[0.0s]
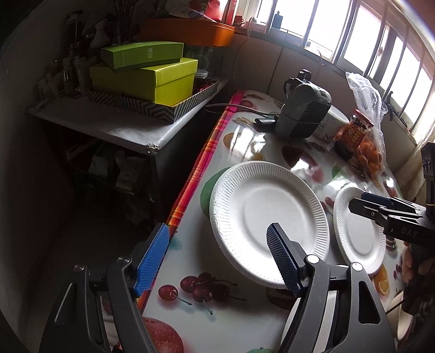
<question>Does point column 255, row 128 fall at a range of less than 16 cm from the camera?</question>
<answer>No</answer>
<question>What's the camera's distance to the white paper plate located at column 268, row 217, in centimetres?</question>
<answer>20.2</answer>
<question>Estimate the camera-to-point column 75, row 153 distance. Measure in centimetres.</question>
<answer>49.9</answer>
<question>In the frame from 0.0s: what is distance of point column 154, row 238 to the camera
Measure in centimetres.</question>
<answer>9.3</answer>
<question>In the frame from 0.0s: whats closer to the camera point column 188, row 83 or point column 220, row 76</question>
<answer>point column 188, row 83</answer>
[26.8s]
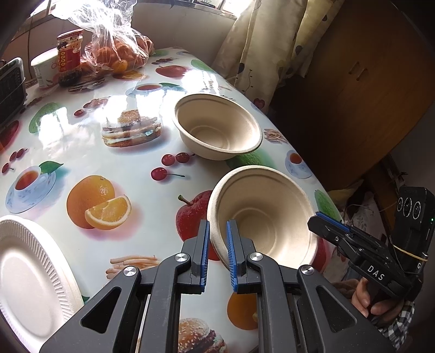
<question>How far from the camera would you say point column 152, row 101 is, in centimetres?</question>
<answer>26.7</answer>
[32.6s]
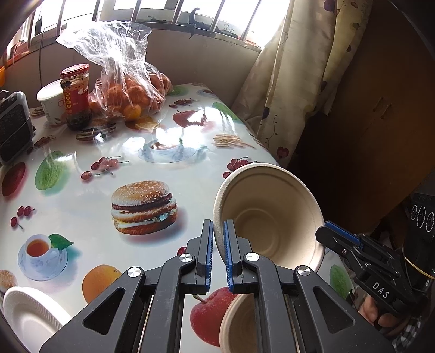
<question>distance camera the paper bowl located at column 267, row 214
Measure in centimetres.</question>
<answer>18.7</answer>
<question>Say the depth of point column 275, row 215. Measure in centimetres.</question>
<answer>18.5</answer>
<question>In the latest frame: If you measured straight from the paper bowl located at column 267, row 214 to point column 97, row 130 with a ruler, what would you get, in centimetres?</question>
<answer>34.9</answer>
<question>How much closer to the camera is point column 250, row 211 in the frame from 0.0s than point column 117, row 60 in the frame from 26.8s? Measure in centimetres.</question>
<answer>6.1</answer>
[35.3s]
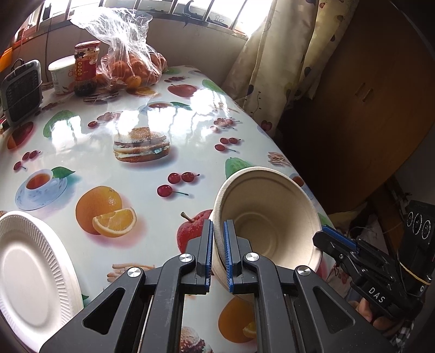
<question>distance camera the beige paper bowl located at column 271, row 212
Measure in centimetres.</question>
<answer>18.6</answer>
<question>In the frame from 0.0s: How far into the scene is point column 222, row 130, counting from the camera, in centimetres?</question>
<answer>30.5</answer>
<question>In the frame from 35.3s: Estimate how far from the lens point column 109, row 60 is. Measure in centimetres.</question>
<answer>27.4</answer>
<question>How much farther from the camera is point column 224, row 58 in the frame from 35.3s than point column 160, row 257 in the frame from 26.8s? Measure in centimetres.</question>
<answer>46.1</answer>
